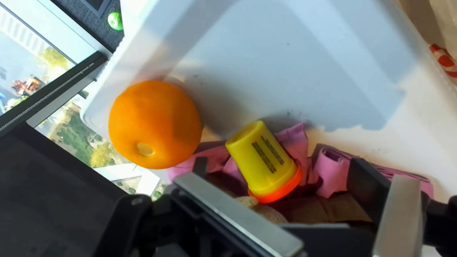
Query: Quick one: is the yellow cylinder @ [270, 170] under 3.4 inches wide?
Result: Yes.
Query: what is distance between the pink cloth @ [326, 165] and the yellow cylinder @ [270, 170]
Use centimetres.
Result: The vector from the pink cloth @ [326, 165] to the yellow cylinder @ [270, 170] has a length of 5.0 centimetres.
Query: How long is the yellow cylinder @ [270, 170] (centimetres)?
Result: Tip to tip, the yellow cylinder @ [270, 170] measures about 6.4 centimetres.
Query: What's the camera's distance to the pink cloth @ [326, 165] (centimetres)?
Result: Relative to the camera, the pink cloth @ [326, 165] sits at a depth of 21.8 centimetres.
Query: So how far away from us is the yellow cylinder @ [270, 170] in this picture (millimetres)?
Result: From where the picture was taken, the yellow cylinder @ [270, 170] is about 205 millimetres away.
